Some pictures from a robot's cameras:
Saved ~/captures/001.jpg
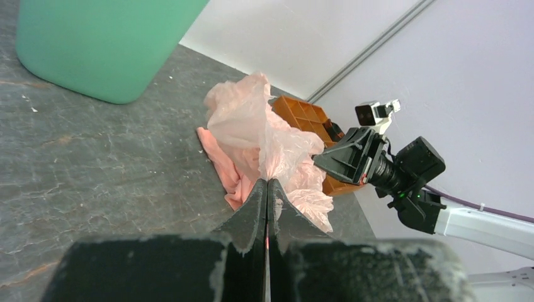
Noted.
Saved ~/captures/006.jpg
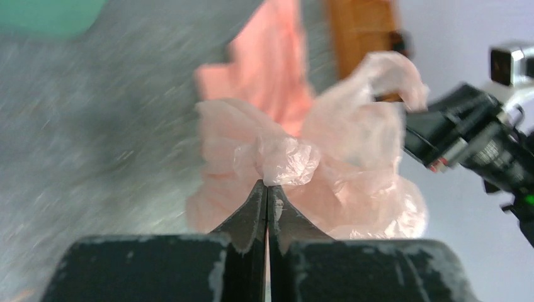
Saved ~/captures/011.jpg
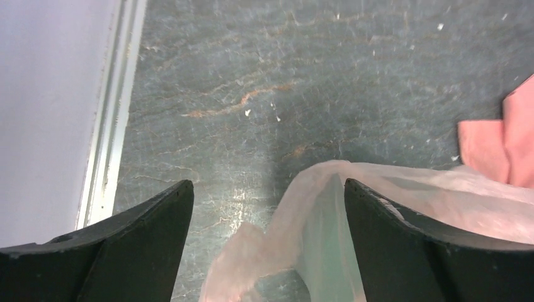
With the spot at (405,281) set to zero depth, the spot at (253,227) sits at 314 mm.
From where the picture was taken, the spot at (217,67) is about 417 mm away.
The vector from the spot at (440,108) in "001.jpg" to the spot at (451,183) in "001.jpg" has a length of 232 mm.
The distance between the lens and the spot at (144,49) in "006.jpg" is 354 mm.
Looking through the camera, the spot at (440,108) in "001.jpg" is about 839 mm away.
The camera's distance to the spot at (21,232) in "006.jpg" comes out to 268 mm.
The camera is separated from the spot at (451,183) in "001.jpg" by 795 mm.
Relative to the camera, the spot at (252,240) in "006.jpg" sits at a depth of 73 mm.
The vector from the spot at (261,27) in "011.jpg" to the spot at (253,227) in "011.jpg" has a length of 303 mm.
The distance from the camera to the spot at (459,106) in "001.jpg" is 806 mm.
